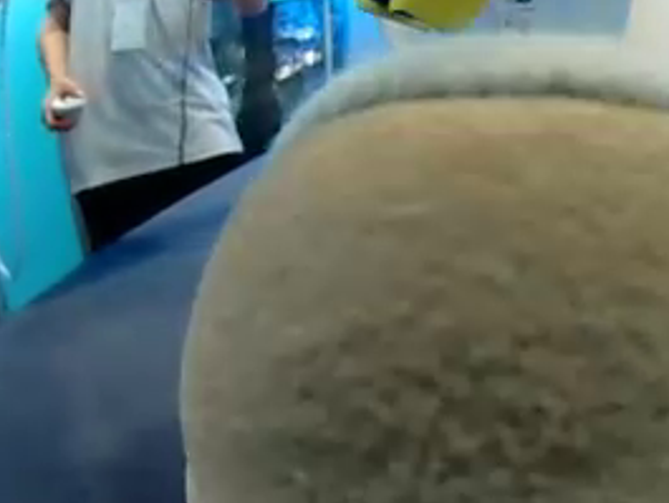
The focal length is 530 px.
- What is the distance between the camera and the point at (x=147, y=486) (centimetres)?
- roughly 17.9 cm
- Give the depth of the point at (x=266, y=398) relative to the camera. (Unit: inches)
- roughly 1.9 in
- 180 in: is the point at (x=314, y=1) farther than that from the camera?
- no
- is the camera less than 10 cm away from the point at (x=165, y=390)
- no
